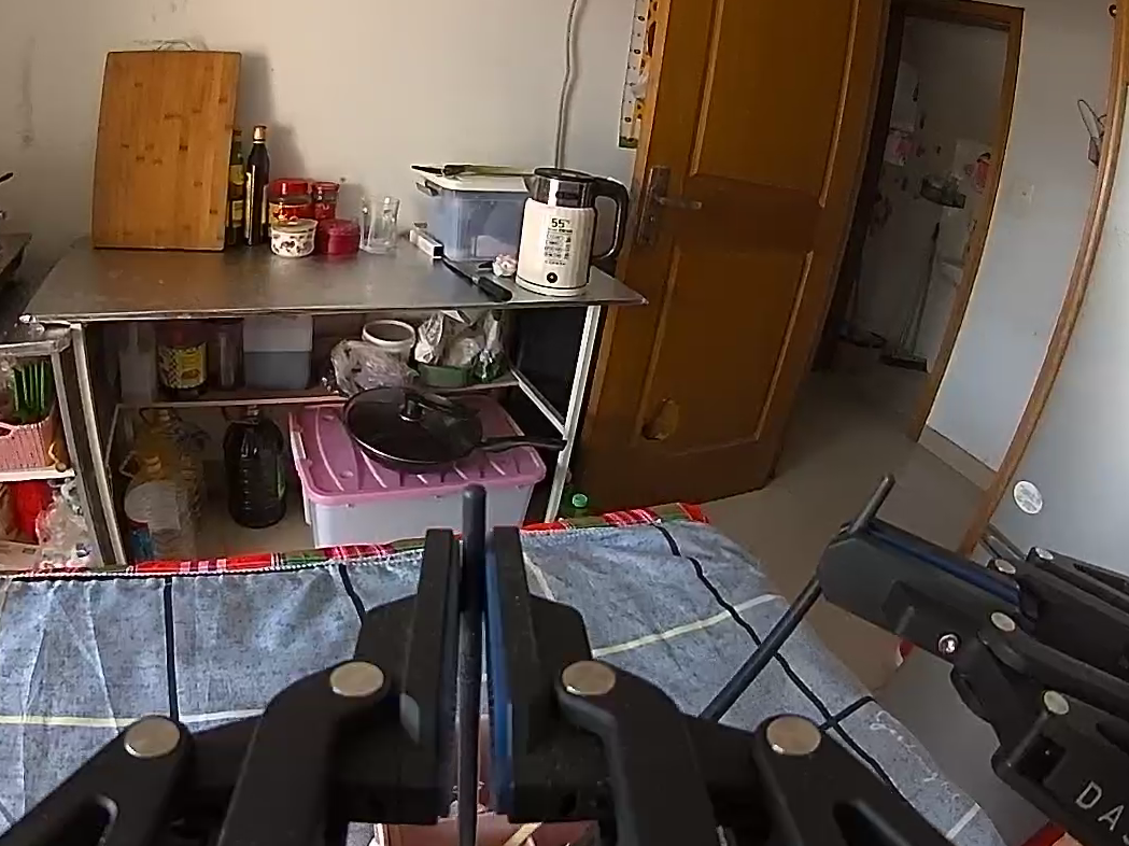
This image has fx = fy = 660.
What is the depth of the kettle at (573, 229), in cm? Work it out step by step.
Actual size ≈ 23.9 cm
Opposite edges: (568, 292), (579, 171)
Size in pixels = sqrt((579 - 568)^2 + (292 - 171)^2) = 121 px
Depth = focal length * actual size / size in pixels = 660 * 23.9 / 121 = 130.4 cm
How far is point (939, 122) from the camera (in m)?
2.800
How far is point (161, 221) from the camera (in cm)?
130.2
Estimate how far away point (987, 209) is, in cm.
207.6
